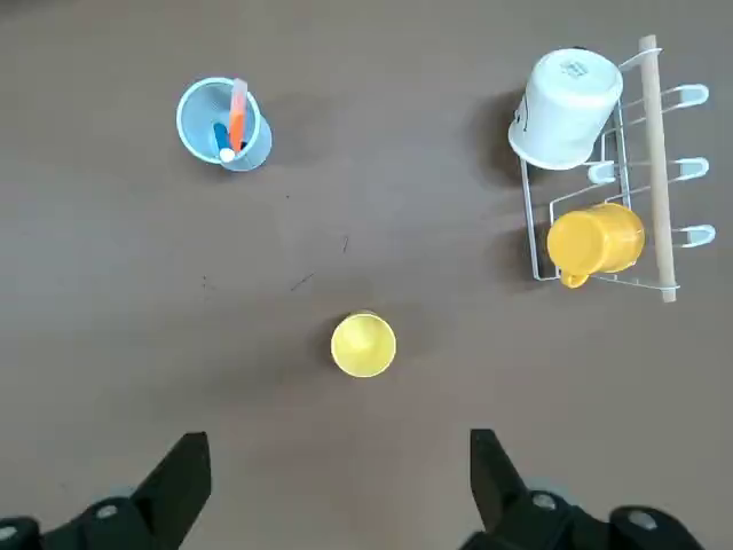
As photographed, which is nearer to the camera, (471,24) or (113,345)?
(471,24)

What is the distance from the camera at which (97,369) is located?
59.9 centimetres

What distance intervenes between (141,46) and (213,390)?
454 mm

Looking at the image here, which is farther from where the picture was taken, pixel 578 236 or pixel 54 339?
pixel 54 339

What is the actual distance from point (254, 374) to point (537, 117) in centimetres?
46.6

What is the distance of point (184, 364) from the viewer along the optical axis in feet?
1.97

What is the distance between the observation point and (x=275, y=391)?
60.6 cm

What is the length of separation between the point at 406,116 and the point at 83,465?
0.65 m

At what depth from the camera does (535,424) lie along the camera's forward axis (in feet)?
2.02

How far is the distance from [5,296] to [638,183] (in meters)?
0.85

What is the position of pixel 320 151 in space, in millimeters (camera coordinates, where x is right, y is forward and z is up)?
(-62, 571, 161)

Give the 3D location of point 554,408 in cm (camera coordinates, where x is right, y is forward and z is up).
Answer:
(25.9, 61.3, -18.3)

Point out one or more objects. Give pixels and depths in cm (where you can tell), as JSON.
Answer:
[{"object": "small bright-yellow tapered plastic cup", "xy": [362, 344], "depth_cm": 57.1}, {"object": "clear rack", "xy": [657, 172]}]

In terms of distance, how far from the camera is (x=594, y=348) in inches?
23.78

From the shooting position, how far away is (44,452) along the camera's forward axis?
0.61 metres

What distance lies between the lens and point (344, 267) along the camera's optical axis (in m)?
0.59

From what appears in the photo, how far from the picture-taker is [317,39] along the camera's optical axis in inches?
21.83

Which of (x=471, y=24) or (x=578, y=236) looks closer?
(x=578, y=236)
